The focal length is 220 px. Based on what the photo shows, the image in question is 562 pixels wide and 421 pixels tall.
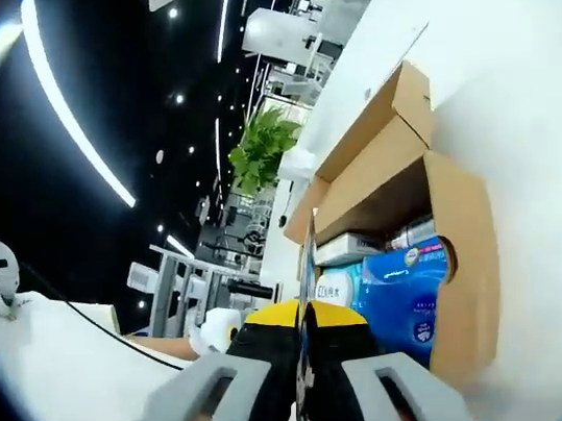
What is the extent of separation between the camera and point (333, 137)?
52.9cm

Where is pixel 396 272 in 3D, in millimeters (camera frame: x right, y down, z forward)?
(91, 50, 153)

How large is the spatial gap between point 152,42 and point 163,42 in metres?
0.23

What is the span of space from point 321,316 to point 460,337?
7.7cm

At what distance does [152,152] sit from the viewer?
3024 mm

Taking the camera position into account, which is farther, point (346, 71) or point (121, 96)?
point (121, 96)

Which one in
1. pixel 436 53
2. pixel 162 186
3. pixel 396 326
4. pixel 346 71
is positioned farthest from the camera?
pixel 162 186

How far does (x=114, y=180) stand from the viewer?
7.466 feet

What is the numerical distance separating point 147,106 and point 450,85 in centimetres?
351.2

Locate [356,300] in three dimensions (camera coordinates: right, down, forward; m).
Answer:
(0.074, 0.092, 0.200)

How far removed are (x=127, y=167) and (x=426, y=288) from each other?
342.8cm

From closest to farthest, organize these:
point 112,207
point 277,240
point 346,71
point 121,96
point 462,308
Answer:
point 462,308
point 346,71
point 277,240
point 121,96
point 112,207

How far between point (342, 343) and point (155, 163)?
151.18 inches

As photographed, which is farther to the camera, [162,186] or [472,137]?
[162,186]

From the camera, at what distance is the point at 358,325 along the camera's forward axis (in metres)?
0.08

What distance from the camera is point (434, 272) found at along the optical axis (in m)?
0.12

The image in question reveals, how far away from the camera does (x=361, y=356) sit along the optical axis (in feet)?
0.19

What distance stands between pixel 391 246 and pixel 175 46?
3925 millimetres

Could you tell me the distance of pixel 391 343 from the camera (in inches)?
5.17

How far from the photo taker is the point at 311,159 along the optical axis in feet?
2.19

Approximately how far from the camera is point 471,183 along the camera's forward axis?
98 millimetres

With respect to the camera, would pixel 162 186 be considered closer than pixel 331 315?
No

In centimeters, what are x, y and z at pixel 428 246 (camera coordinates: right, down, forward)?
(10.5, 2.7, 13.1)
